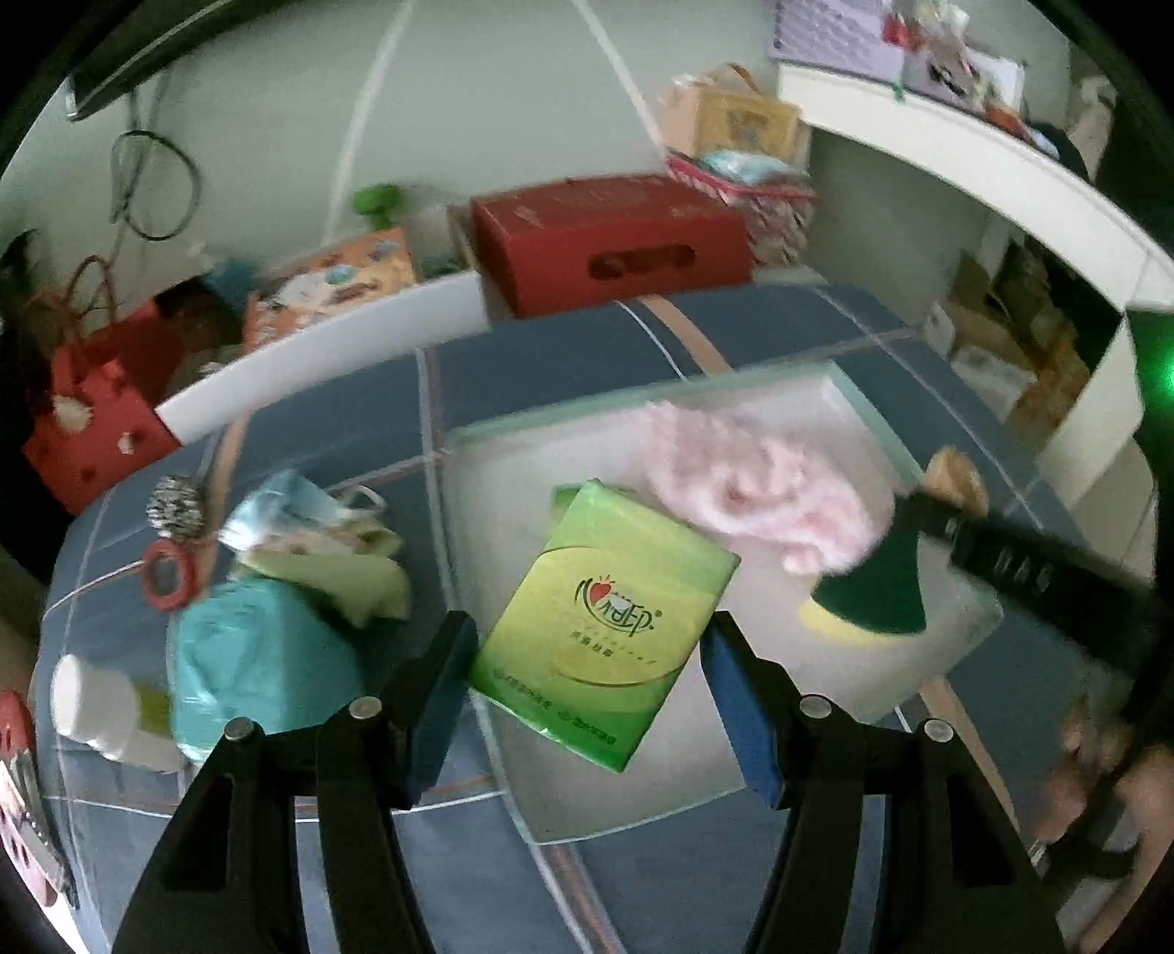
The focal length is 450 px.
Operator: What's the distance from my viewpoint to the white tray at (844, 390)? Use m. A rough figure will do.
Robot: The depth is 0.30 meters.
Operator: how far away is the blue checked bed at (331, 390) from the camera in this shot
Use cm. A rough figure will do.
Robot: Depth: 36 centimeters.
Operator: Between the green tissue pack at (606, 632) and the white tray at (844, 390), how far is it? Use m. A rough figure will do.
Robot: I get 0.30 meters.
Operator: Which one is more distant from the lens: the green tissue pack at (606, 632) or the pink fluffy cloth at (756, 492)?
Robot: The farther one is the pink fluffy cloth.
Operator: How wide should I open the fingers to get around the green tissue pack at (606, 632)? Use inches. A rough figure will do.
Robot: About 2 inches, judging by the image.
